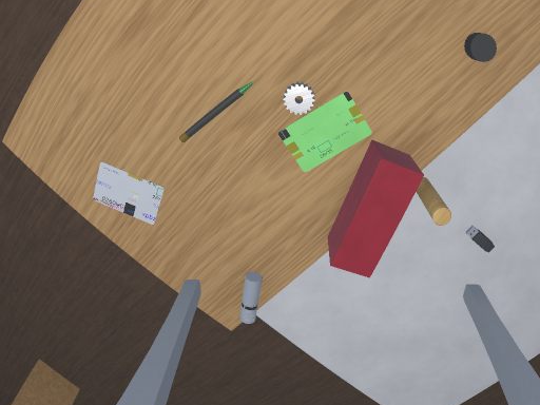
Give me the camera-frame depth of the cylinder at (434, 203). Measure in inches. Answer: It's 14.8in away.
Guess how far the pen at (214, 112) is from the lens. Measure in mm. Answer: Somewhere near 418mm.
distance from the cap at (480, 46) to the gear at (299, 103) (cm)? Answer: It's about 19.5cm.
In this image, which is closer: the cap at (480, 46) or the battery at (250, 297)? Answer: The cap is nearer.
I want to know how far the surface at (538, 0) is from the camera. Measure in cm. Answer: Roughly 33.7cm.
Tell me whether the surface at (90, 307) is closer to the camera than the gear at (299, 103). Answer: nope
